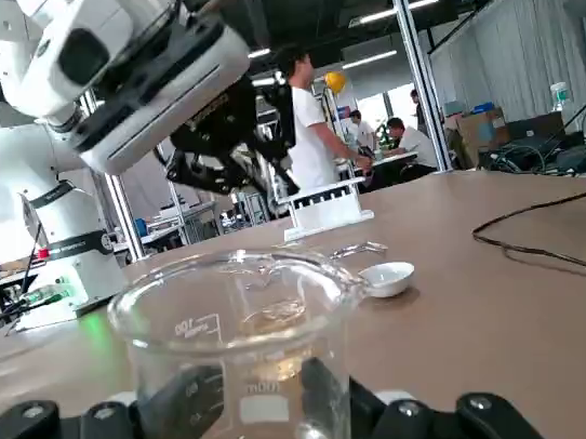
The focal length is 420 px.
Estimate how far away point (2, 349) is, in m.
0.728
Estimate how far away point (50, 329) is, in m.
0.792
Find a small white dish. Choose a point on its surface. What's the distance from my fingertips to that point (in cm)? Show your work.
Where the fingertips would meet: at (267, 358), depth: about 15.6 cm
Small white dish: at (388, 279), depth: about 45.8 cm
Ahead = object depth - fingertip depth = 45.8 - 15.6 = 30.2 cm
Right of the fingertips: about 11.6 cm
Down from the fingertips: about 2.0 cm
Total distance = sqrt(ahead^2 + right^2 + down^2) = sqrt(30.2^2 + 11.6^2 + 2.0^2) = 32.4 cm
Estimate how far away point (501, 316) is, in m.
0.346
